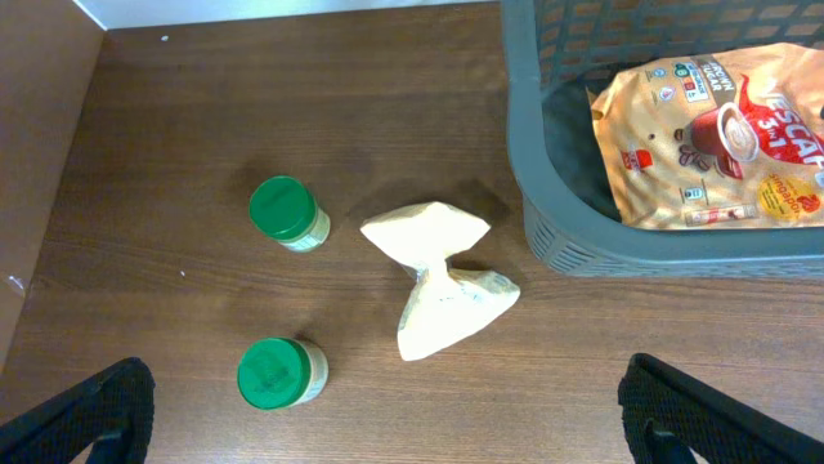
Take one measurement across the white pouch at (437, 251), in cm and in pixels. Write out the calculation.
Real size: about 14.5 cm
Edge pixels: (422, 203), (464, 336)
Size in the image = sqrt((464 - 422)^2 + (336 - 203)^2) = 139 px
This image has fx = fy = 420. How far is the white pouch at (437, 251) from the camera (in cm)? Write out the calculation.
Distance = focal length * real size / size in the image = 420 * 14.5 / 139 = 43.8 cm
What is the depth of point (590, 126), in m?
0.493
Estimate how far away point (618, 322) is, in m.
0.447
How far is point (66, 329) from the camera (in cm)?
52.7
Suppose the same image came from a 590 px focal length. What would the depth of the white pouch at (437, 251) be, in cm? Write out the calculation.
Distance = focal length * real size / size in the image = 590 * 14.5 / 139 = 61.5 cm
